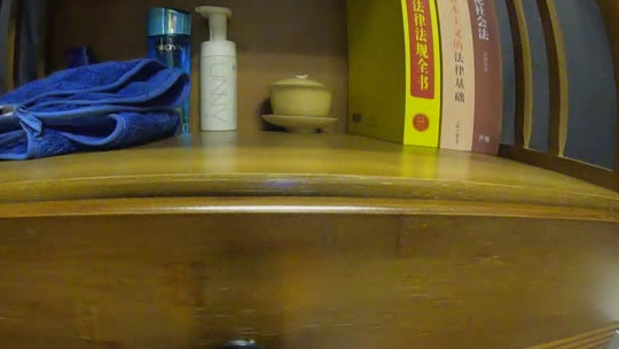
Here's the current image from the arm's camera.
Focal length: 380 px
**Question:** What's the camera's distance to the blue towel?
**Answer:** About 224 millimeters.

